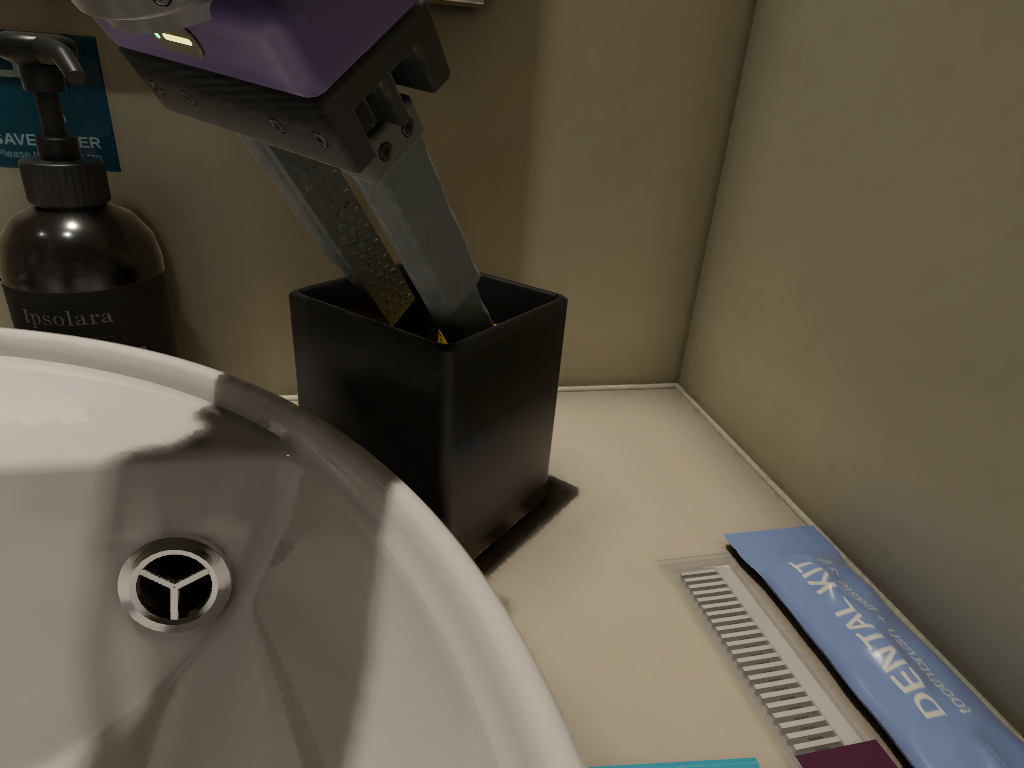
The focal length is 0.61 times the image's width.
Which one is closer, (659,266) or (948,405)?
(948,405)

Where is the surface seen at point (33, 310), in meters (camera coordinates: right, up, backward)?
(-0.197, 0.030, -0.263)

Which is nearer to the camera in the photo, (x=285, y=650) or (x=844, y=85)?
(x=285, y=650)

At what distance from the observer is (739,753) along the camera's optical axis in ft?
0.646

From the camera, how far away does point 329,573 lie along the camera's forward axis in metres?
0.182

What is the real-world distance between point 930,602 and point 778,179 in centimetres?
20.4

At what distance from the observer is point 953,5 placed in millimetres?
224

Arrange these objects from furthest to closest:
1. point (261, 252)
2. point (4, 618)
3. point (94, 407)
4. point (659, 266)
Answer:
point (659, 266) → point (261, 252) → point (94, 407) → point (4, 618)

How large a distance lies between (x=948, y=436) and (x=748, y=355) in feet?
0.422

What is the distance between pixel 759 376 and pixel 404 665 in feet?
0.844

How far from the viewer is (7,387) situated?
0.219 m

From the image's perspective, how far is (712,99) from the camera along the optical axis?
13.90 inches

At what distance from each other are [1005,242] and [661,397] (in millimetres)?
225

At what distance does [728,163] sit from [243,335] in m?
0.292

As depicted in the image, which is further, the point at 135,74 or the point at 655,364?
the point at 655,364

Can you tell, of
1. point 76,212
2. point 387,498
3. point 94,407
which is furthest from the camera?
point 76,212

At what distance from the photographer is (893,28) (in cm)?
24.9

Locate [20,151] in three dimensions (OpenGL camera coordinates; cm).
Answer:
(-23.0, 10.9, -29.8)

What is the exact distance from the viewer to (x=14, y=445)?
0.618 ft

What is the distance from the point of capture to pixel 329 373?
245mm

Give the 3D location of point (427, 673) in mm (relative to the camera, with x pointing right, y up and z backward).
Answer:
(-19, -65, -144)

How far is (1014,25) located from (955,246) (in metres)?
0.069

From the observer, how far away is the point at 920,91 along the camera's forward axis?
238 millimetres
